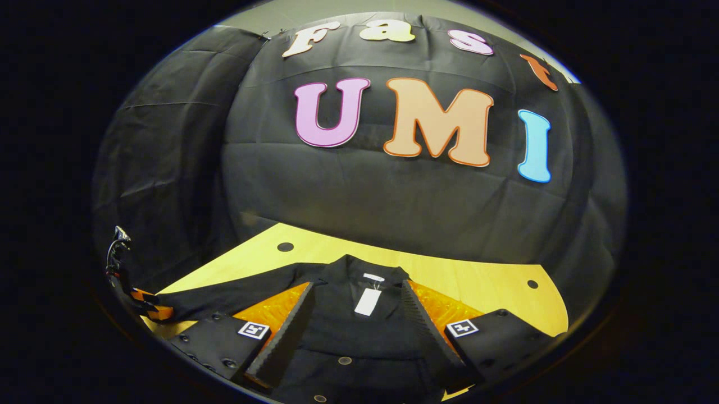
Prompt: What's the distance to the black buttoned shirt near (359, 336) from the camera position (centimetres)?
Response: 26.2 centimeters

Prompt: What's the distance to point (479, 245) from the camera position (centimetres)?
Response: 54.4 centimeters

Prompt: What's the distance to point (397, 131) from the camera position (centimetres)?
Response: 50.3 centimeters

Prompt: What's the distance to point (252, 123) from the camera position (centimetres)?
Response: 60.5 centimeters

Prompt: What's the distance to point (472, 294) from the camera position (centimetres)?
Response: 37.4 centimeters

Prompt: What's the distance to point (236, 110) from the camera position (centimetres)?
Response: 60.1 centimeters

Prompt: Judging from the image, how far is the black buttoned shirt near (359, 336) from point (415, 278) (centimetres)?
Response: 25.6 centimeters

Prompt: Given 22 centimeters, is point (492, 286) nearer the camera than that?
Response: nope

